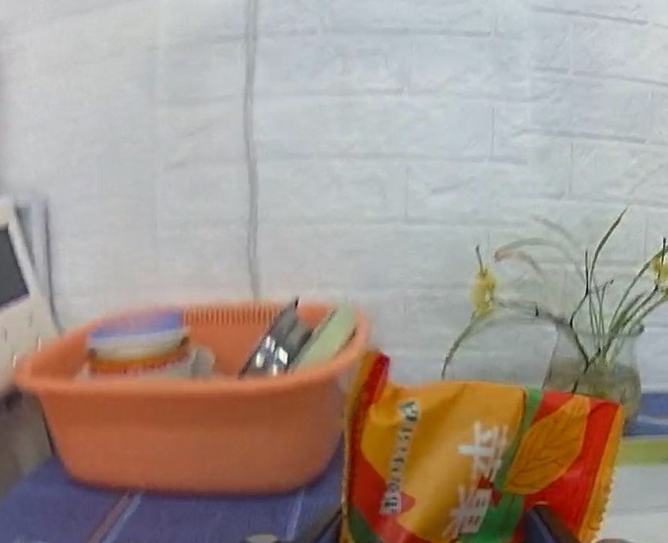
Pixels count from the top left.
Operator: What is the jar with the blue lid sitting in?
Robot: The jar with the blue lid is sitting in the orange plastic basin.
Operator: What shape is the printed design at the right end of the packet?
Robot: The printed design is shaped like a pointed leaf.
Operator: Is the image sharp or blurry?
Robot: The image is somewhat blurry, with soft edges on many of the objects.
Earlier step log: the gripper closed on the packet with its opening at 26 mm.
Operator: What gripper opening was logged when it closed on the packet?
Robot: The logged gripper opening was 26 mm.
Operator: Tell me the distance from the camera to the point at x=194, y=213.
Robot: 0.701 metres
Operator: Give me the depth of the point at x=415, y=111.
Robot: 0.651 metres
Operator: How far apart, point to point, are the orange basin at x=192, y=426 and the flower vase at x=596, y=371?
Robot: 0.396 metres
